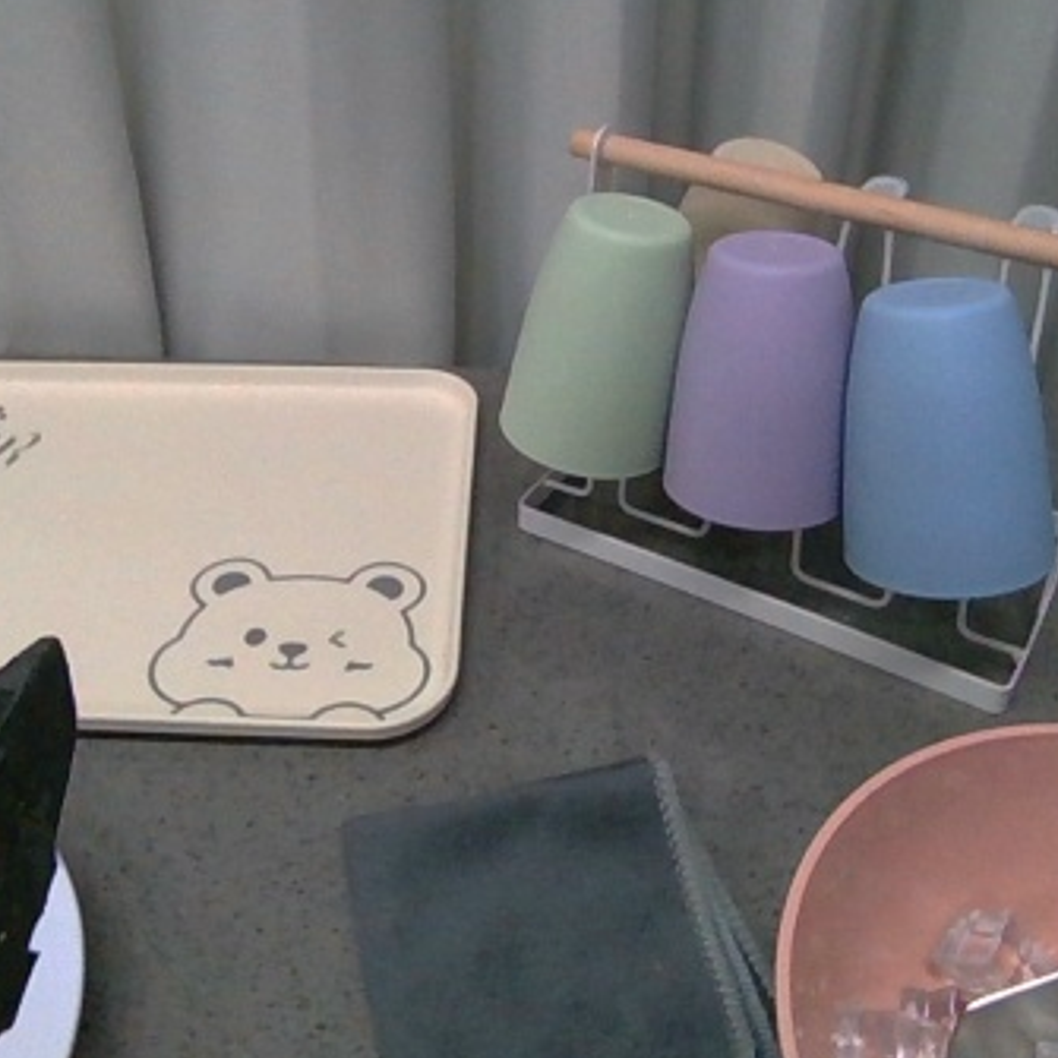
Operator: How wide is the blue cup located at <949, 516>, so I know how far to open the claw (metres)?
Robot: Approx. 0.071 meters.
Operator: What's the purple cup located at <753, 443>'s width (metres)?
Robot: Approx. 0.065 meters.
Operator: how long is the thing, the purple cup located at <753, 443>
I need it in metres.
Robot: Approx. 0.118 meters.
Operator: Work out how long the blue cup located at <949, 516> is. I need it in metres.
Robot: Approx. 0.117 meters.
